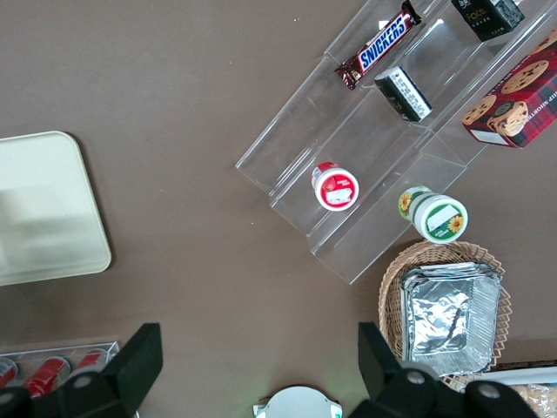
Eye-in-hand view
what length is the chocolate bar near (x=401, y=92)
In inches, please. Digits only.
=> 2.9
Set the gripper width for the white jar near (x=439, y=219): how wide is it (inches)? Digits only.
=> 2.6
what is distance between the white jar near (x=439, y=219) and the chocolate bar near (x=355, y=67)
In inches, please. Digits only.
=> 9.1
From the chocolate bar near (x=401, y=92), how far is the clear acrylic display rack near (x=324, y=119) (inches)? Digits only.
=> 7.3
